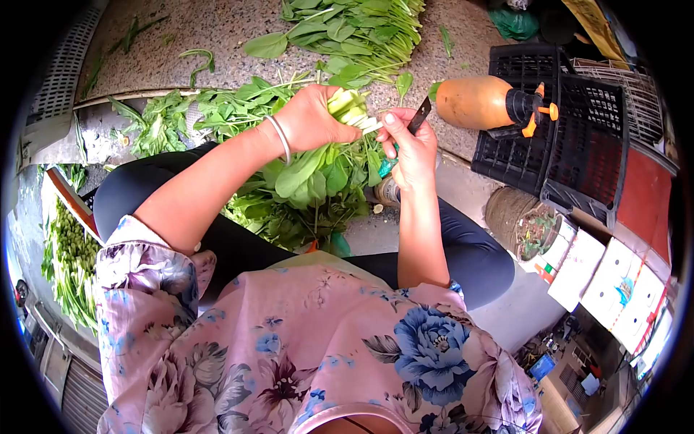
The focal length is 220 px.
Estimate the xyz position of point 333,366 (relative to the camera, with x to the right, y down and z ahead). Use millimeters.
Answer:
(-10, 94, 128)

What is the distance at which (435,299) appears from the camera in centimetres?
28.0

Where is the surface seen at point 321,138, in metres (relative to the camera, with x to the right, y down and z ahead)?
(-0.028, -0.092, 0.218)

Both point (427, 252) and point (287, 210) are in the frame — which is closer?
point (427, 252)

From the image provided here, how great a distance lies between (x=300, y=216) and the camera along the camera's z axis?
19.21 inches

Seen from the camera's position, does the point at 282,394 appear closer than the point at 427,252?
Yes

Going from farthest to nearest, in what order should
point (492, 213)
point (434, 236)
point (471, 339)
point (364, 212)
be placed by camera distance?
point (492, 213) > point (364, 212) > point (434, 236) > point (471, 339)

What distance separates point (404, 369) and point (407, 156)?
233 millimetres

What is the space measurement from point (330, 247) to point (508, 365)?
0.470m

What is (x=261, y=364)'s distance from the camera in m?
0.125

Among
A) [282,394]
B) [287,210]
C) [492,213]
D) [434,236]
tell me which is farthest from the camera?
[492,213]

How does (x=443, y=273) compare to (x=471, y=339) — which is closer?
(x=471, y=339)

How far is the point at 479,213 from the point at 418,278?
761 mm

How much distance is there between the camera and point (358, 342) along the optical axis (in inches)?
6.34

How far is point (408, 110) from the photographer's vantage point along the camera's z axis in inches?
10.07

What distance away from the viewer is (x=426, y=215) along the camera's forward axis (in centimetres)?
29.4

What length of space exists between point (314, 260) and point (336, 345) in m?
0.211

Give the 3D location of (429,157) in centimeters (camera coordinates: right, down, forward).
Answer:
(10.4, -8.9, 26.4)

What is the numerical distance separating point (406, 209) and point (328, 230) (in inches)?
9.97

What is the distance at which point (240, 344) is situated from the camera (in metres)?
0.134

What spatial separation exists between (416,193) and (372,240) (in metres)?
0.614

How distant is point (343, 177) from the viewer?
48.9 centimetres

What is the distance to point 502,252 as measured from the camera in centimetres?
38.0
